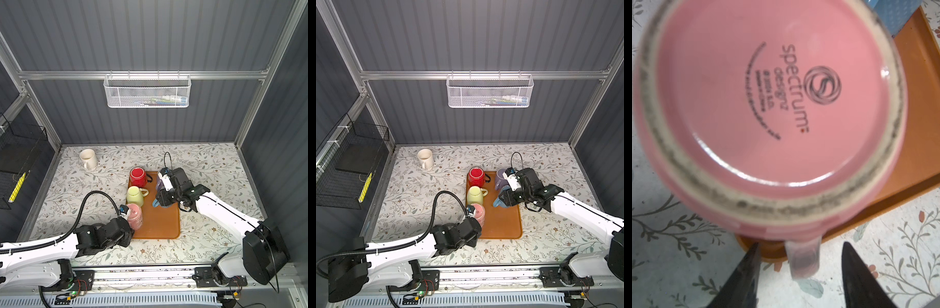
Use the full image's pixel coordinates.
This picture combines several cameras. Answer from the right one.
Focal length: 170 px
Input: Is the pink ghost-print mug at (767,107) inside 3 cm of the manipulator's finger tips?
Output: no
